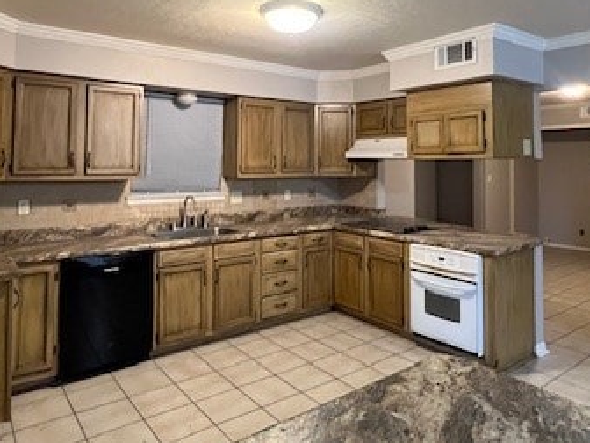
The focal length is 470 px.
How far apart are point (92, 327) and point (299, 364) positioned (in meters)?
1.55

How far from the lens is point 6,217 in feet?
12.4

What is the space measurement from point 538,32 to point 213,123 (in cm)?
308

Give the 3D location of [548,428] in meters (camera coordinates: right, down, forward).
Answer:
(0.61, 0.48, 1.21)

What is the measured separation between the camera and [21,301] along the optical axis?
10.9 feet

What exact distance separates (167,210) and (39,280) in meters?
1.43

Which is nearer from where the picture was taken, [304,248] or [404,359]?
[404,359]

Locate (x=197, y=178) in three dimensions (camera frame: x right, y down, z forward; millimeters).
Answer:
(-973, -469, 4772)

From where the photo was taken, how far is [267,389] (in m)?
3.47

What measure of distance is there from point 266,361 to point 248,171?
1801 mm

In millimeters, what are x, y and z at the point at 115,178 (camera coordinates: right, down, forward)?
(-1491, -390, 3968)

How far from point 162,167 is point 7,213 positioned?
1.31 metres

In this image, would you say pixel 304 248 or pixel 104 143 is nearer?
pixel 104 143

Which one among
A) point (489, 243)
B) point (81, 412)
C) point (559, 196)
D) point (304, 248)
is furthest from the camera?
point (559, 196)

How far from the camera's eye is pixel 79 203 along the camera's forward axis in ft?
13.5

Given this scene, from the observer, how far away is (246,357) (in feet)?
13.1

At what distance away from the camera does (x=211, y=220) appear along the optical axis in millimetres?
4815

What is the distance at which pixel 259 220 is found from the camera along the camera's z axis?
5135 mm

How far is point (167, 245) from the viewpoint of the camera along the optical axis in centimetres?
391

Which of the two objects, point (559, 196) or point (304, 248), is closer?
point (304, 248)

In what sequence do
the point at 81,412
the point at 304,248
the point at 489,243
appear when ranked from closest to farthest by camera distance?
the point at 81,412 → the point at 489,243 → the point at 304,248

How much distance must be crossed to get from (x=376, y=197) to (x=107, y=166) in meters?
2.95

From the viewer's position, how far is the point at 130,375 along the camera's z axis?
372 centimetres
